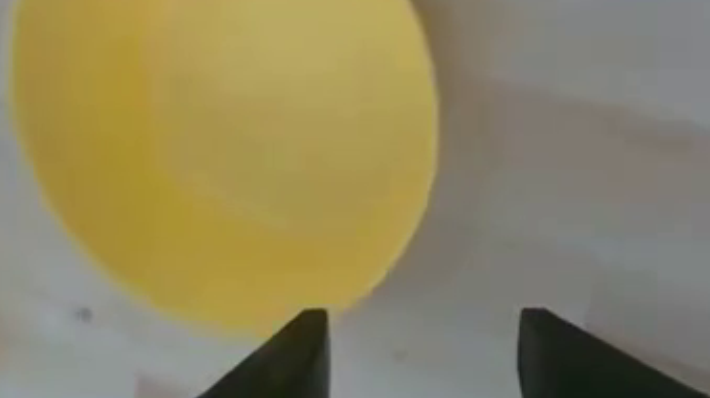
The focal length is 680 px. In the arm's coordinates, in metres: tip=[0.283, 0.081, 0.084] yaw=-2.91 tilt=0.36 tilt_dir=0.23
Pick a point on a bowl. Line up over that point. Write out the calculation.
Bowl: at (220, 86)
Where the gripper would land: (518, 167)
Offset right in the picture ≈ -0.092 m
Offset up in the picture ≈ 0.020 m
Picture right, in the arm's axes = (cos(yaw), sin(yaw)) = (cos(-2.91), sin(-2.91)) = (-0.973, -0.230)
Picture up, in the arm's axes = (-sin(yaw), cos(yaw)) = (0.230, -0.973)
Move = offset right × picture right + offset up × picture up = -0.092 × (-0.973, -0.230) + 0.020 × (0.230, -0.973) = (0.094, 0.002) m
New position = tip + move = (0.283, 0.081) + (0.094, 0.002) = (0.377, 0.083) m
Length of the move = √(0.094² + 0.002²) = 0.094 m
Lined up before the move (within 0.02 m)? 0.094 ≥ 0.02, so no
